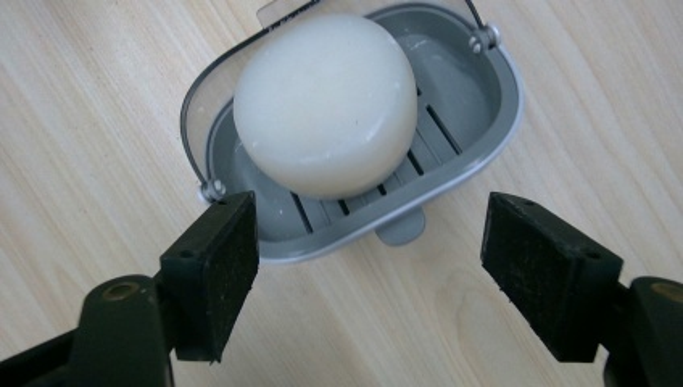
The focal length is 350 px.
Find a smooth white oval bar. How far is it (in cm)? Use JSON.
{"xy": [326, 105], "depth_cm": 9.2}
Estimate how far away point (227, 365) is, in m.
0.200
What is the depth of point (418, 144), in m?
0.138
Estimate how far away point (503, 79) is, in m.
0.124
